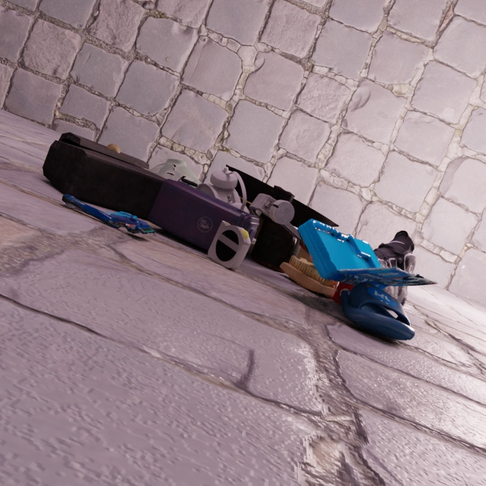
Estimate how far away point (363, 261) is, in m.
0.926
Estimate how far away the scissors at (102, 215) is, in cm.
92.4
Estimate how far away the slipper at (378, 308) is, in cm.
92.0
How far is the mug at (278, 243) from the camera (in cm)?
114.0
